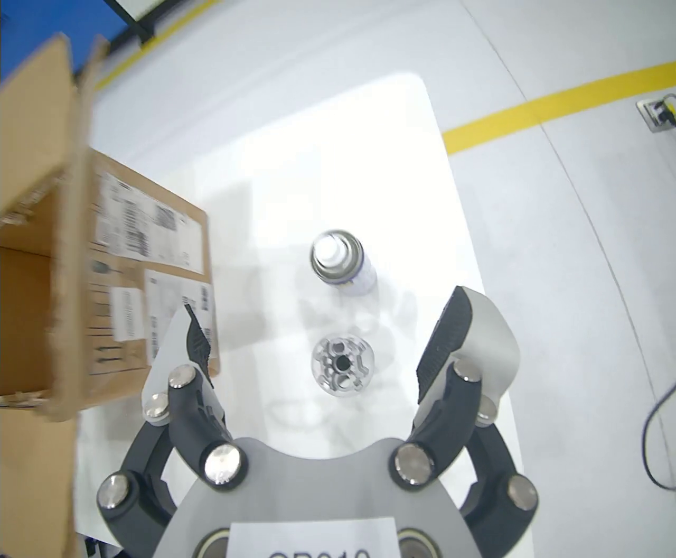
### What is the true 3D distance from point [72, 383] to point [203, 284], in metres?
~0.172m

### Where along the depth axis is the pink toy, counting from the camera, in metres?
I can't answer that: there isn't a pink toy in the photo.

